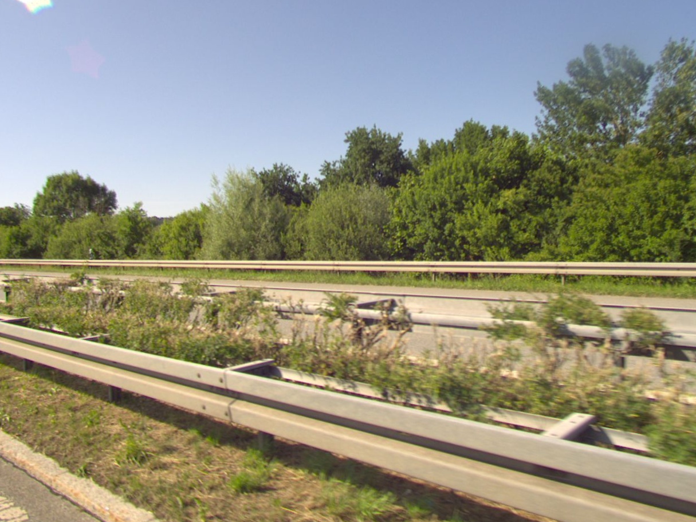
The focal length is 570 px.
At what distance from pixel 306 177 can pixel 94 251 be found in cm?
3011

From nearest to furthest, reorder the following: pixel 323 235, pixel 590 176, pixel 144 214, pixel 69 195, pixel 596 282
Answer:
pixel 596 282
pixel 590 176
pixel 323 235
pixel 144 214
pixel 69 195

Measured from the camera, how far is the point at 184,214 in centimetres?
3571

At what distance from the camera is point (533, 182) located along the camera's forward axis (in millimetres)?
20499

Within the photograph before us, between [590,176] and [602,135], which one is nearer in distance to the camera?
[590,176]

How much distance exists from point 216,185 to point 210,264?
4.86 meters

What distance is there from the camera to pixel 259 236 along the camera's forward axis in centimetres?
2688

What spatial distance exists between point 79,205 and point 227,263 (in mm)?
52608

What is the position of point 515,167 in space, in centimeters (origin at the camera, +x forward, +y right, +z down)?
(2090, 611, -333)

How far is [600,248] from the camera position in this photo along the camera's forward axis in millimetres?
17187

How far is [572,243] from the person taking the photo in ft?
60.2

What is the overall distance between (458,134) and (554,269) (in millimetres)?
37757

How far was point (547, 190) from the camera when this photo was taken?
67.7 feet

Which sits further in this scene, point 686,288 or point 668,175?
point 668,175

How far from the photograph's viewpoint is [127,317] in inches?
401

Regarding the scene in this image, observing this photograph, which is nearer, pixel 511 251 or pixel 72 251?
pixel 511 251

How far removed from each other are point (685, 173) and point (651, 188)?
1.78 m

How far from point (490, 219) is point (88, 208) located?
66.6m

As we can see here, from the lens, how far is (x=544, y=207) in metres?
20.1

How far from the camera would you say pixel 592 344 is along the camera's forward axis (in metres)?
3.74

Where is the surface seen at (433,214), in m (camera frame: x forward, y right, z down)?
(21.26, 3.18, -1.71)

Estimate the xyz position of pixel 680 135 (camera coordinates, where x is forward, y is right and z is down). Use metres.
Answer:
(26.51, 15.31, -5.63)

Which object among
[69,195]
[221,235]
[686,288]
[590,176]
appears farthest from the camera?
[69,195]
